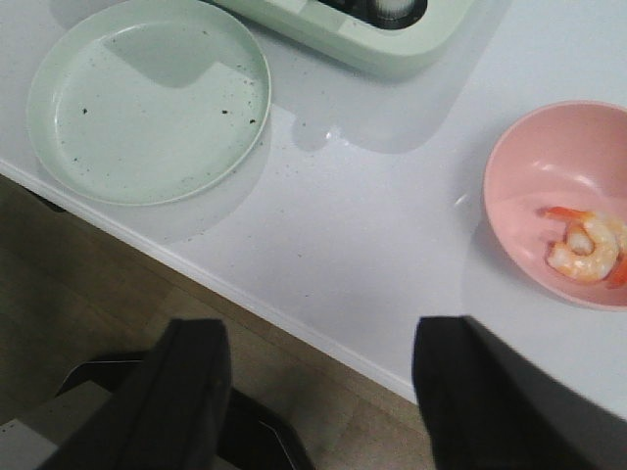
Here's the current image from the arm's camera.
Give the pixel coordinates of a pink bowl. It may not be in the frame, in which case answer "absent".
(534, 158)

